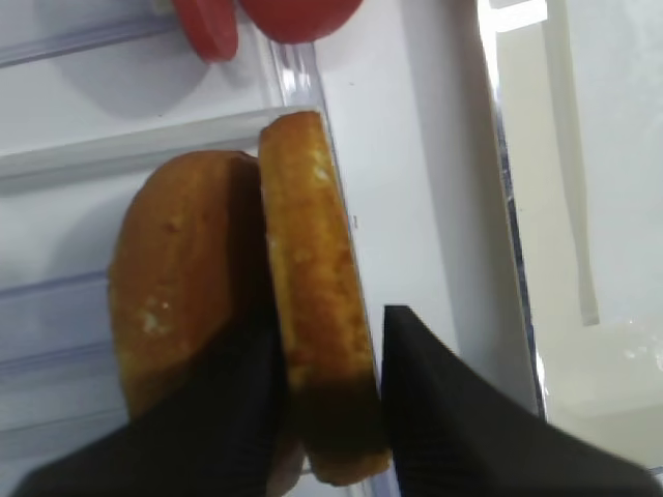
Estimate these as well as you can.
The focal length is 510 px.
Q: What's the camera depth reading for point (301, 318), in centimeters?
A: around 9.4 cm
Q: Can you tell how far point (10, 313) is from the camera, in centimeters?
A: around 20.4 cm
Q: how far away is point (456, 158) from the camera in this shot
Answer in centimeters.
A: around 19.4 cm
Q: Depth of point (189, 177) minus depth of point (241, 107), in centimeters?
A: around -7.9 cm
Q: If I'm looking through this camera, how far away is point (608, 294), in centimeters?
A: around 20.0 cm
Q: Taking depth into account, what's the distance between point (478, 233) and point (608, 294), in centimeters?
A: around 5.6 cm
